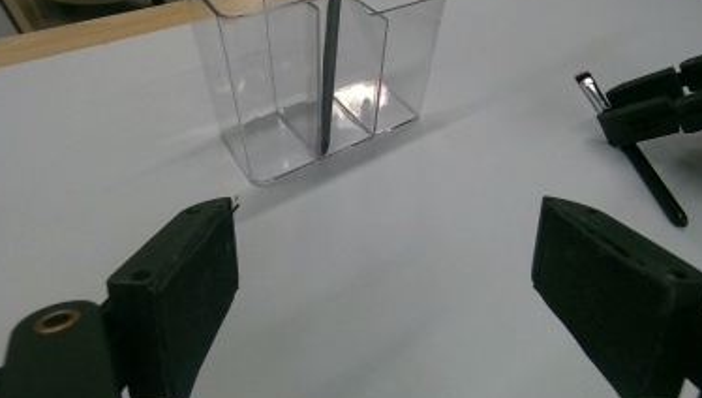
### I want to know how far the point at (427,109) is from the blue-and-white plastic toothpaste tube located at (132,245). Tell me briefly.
I can't see the blue-and-white plastic toothpaste tube here.

